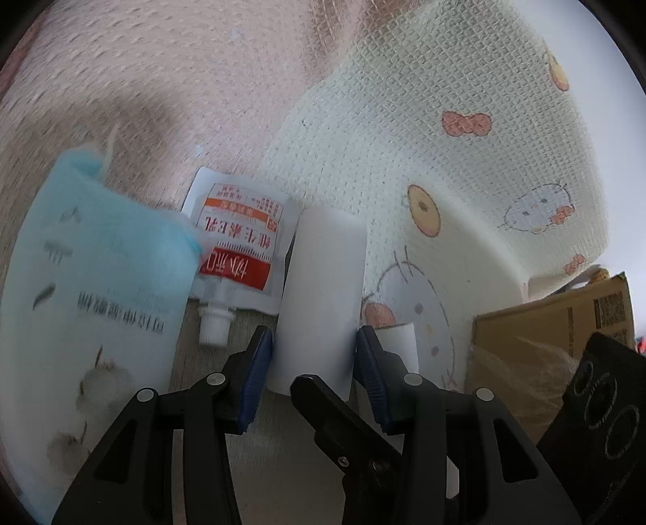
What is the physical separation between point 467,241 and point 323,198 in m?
0.206

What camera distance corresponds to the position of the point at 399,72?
0.545ft

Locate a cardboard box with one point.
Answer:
(557,323)

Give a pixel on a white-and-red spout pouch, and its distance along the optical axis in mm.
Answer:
(238, 255), 126 mm

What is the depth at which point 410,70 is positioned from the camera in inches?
6.33

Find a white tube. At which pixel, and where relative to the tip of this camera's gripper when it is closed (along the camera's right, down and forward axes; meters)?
(323, 283), offset (0.003, -0.027, -0.004)

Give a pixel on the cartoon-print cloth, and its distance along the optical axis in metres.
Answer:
(404, 141), 0.231 metres

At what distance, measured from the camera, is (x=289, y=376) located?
109 millimetres

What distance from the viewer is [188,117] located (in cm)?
9.9

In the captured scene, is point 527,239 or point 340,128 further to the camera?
point 527,239

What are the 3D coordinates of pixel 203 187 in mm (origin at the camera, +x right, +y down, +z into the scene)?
(-66, -46, 126)

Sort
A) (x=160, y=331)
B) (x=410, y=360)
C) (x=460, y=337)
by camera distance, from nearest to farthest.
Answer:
(x=160, y=331)
(x=410, y=360)
(x=460, y=337)

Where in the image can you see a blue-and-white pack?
[93, 291]

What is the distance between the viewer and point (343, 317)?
0.121 meters

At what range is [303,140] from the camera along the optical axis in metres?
0.181

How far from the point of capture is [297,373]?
109mm

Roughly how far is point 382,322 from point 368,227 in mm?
75

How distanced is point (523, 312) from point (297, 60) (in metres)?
0.306

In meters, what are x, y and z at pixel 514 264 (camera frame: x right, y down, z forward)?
(0.358, -0.008, 0.348)

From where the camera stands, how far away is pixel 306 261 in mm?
134

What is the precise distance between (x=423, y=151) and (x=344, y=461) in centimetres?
28.3

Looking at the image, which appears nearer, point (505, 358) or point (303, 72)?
point (303, 72)
